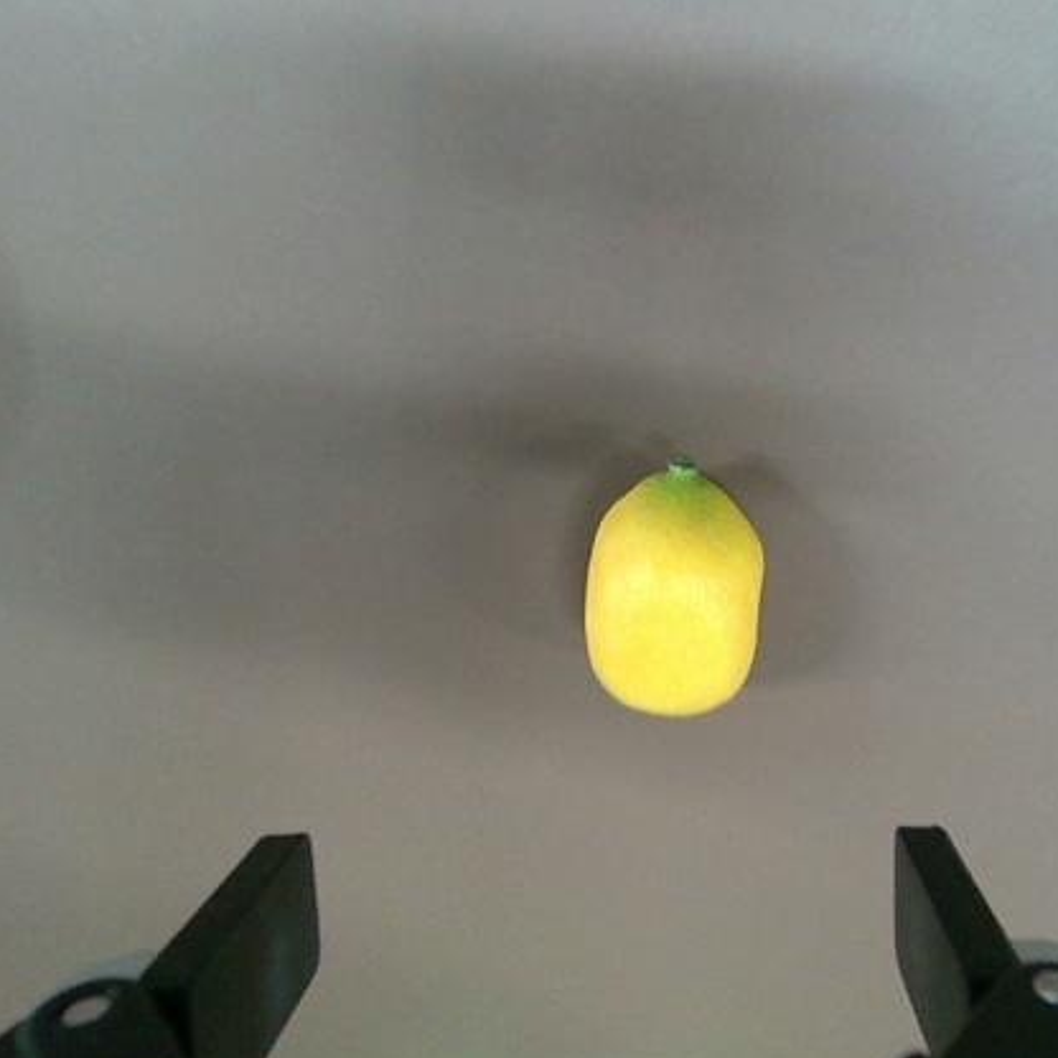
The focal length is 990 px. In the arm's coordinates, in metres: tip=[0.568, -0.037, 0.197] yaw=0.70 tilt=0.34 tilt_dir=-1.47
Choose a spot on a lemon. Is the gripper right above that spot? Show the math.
Lemon: pixel (675, 570)
Going straight down, the gripper lands at: (743, 449)
Gap right in the picture ≈ -0.013 m
Gap up in the picture ≈ -0.017 m
Picture right, in the arm's axes = (cos(yaw), sin(yaw)) = (cos(0.70), sin(0.70)) = (0.765, 0.644)
Picture up, in the arm's axes = (-sin(yaw), cos(yaw)) = (-0.644, 0.765)
Move = gap right · picture right + gap up · picture up = -0.013 · (0.765, 0.644) + (-0.017) · (-0.644, 0.765) = (0.001, -0.021) m
Target = tip + move = (0.568, -0.037) + (0.001, -0.021) = (0.569, -0.058) m
Distance to move = √(0.001² + (-0.021)²) = 0.021 m
Lined up (within 0.02 m)? 0.021 ≥ 0.02, so no
